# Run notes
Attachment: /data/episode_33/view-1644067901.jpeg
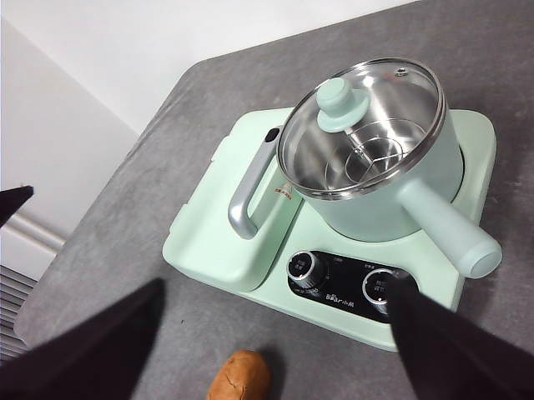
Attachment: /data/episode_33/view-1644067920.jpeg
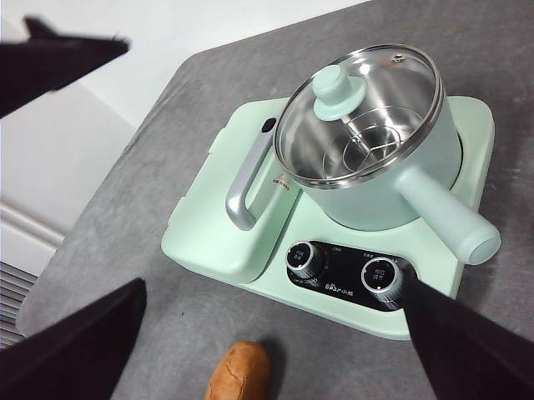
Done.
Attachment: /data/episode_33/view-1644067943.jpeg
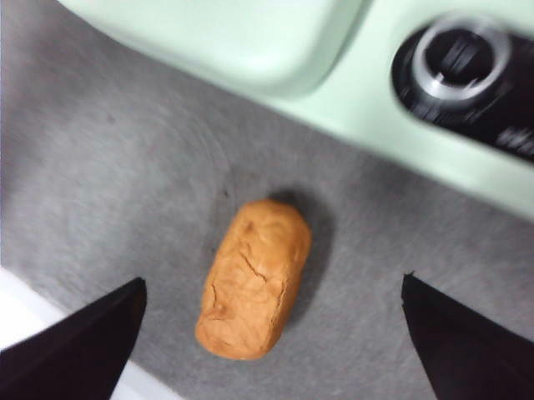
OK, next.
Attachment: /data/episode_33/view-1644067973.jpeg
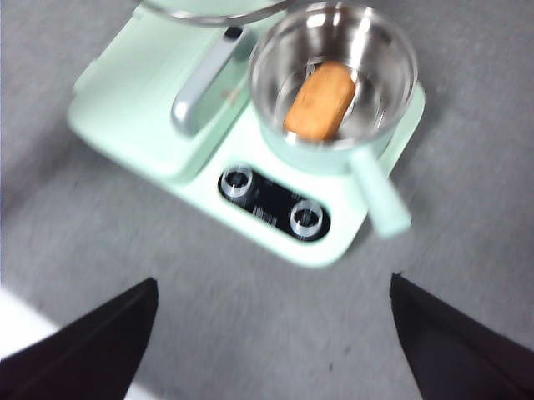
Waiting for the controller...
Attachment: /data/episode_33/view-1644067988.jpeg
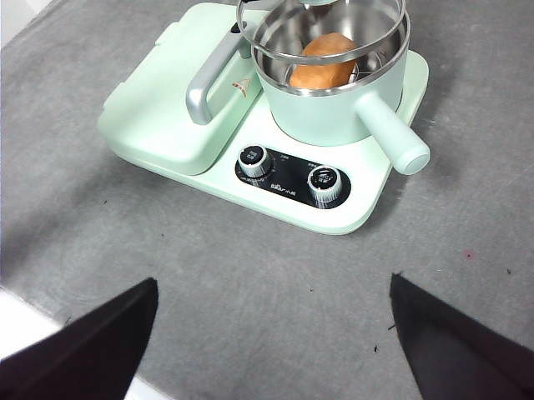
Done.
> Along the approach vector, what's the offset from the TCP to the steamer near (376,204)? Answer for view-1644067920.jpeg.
It's 19.3cm.
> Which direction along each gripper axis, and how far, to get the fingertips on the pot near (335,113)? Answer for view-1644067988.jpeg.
The fingertips need to go 5.9cm right, 1.7cm up and 26.6cm forward.
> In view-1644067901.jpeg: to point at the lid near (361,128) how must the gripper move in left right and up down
7.9cm right and 0.8cm up should do it.
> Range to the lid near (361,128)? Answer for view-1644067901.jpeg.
Approximately 33.9cm.
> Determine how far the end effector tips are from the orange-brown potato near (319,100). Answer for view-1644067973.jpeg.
I'd put it at 25.5cm.
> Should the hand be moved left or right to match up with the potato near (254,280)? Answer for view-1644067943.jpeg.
Easy: left.
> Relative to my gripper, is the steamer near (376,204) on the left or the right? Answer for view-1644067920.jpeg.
Right, no doubt.
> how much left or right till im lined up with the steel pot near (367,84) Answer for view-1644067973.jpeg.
9.4cm right to line up with the steel pot near (367,84).
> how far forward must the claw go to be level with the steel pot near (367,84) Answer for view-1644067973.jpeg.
Roughly 29.3cm.
